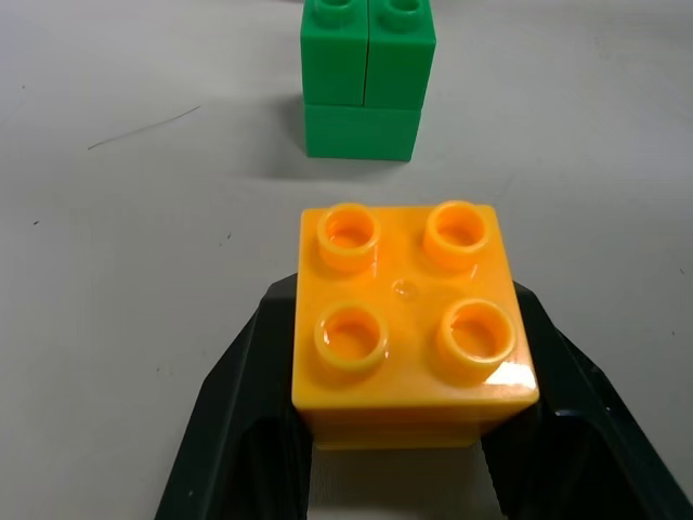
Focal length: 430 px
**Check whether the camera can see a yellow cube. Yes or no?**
Yes.

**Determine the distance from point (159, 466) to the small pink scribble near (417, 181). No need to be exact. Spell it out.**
No small pink scribble in this image.

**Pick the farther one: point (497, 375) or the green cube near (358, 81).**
The green cube near (358, 81).

